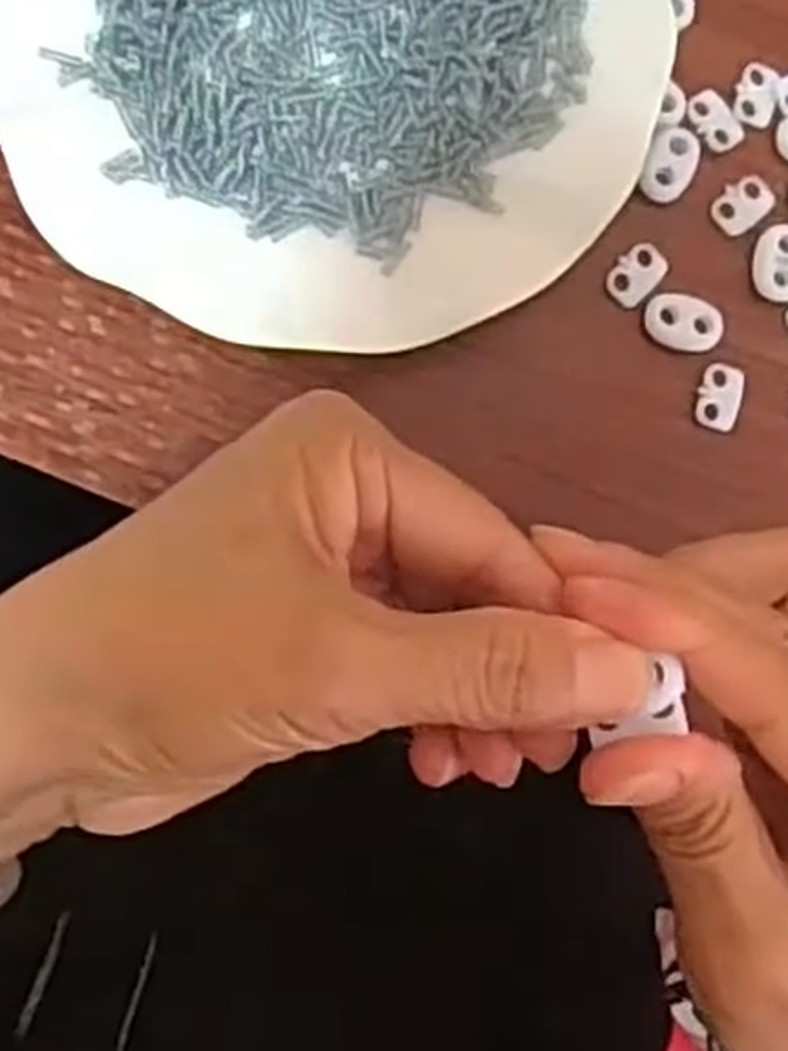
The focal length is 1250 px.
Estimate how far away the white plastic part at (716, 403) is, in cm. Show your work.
Edges: (719, 362), (719, 434)
True size: about 2.1 cm
Apparent size = 434 - 362 = 72 px
Depth = focal length * true size / apparent size = 1250 * 2.1 / 72 = 36.5 cm
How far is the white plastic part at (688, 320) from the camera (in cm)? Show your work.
Edges: (642, 323), (724, 323)
True size: about 2.4 cm
Apparent size = 724 - 642 = 82 px
Depth = focal length * true size / apparent size = 1250 * 2.4 / 82 = 36.6 cm
